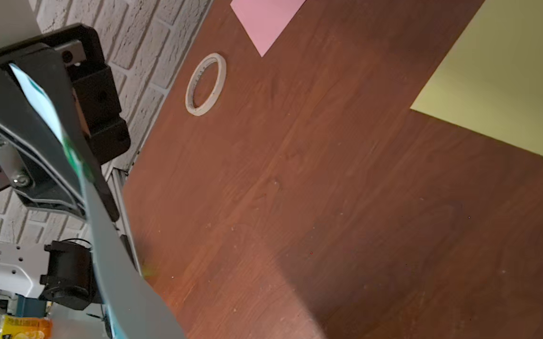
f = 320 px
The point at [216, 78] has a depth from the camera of 48.4 centimeters.
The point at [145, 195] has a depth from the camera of 54.2 centimeters.
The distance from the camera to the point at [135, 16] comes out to 58.8 centimeters.
